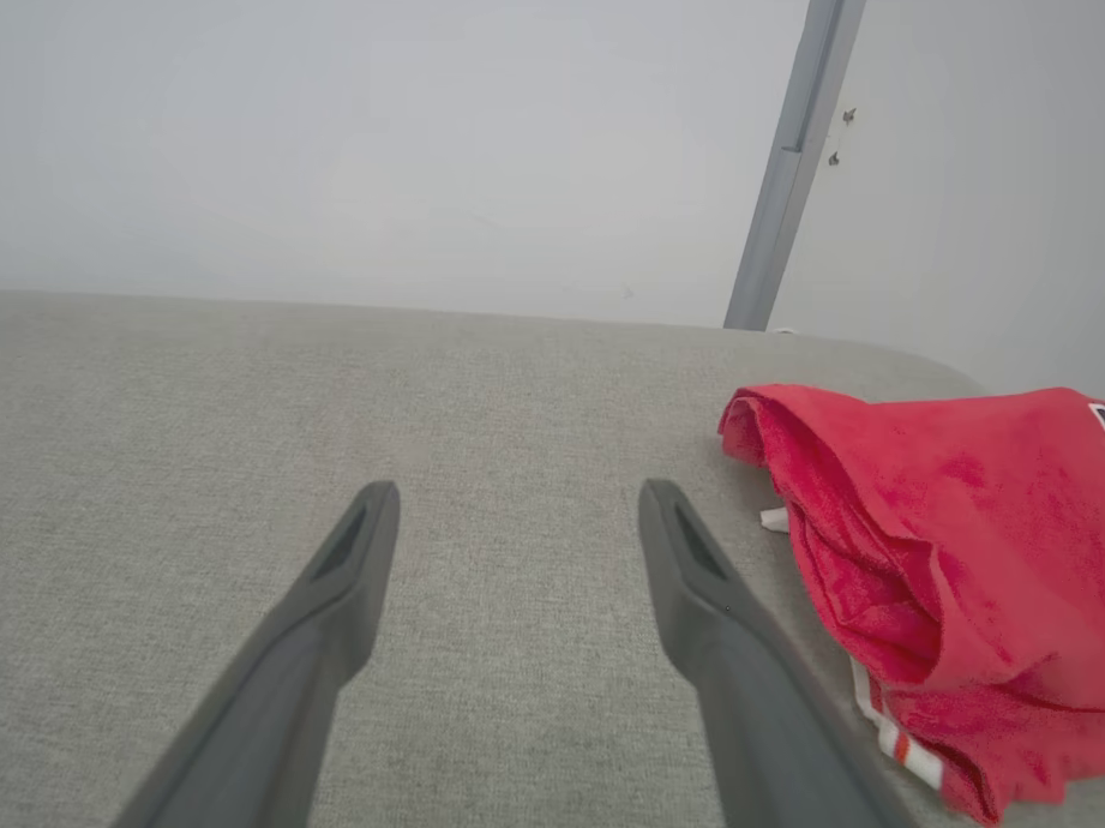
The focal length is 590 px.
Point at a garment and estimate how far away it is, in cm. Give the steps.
Location: (1030, 553)
Opposite edges: (967, 399), (1073, 778)
Apparent size = sqrt((1073 - 967)**2 + (778 - 399)**2) = 394 px
Actual size ~ 14.4 cm
Depth = focal length * actual size / apparent size = 590 * 14.4 / 394 = 21.6 cm
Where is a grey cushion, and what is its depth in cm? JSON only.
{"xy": [54, 472], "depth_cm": 26.7}
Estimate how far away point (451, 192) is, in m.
0.563
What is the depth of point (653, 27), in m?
0.482
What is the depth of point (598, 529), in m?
0.254
